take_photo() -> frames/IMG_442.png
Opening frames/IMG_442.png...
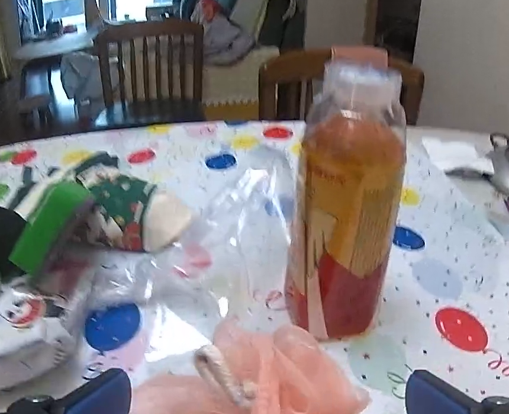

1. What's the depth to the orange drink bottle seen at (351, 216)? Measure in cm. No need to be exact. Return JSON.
{"result_cm": 26}
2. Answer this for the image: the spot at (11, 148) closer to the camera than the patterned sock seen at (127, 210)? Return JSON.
{"result": false}
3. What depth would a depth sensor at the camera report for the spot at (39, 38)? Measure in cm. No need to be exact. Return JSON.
{"result_cm": 345}
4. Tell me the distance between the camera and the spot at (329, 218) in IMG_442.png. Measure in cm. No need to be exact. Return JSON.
{"result_cm": 26}
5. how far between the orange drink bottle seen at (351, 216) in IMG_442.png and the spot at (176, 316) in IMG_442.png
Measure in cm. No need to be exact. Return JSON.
{"result_cm": 15}
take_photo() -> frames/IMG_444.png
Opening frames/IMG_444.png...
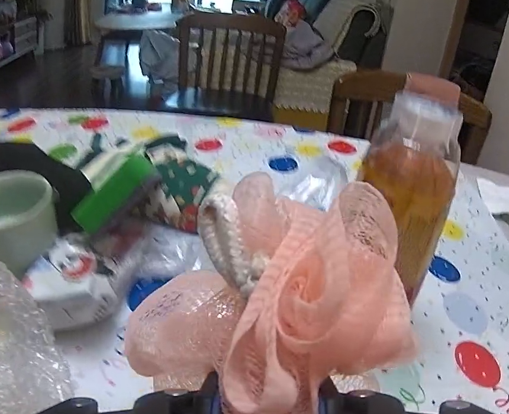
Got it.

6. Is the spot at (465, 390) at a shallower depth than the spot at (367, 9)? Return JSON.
{"result": true}
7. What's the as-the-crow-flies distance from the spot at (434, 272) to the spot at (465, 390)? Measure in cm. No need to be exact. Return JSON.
{"result_cm": 15}
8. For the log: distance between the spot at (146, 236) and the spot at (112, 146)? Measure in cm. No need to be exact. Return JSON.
{"result_cm": 27}
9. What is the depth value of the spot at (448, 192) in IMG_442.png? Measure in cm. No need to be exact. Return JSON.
{"result_cm": 50}
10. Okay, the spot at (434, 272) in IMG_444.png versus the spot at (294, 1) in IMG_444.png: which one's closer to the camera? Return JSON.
{"result": "spot at (434, 272) in IMG_444.png"}
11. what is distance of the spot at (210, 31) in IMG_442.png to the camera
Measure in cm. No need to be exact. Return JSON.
{"result_cm": 187}
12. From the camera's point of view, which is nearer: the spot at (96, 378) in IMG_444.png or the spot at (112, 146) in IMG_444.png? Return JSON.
{"result": "spot at (96, 378) in IMG_444.png"}
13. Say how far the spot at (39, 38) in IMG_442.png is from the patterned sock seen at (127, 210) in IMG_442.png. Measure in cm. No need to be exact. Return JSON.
{"result_cm": 389}
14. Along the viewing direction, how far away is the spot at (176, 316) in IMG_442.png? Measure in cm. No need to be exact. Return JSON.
{"result_cm": 32}
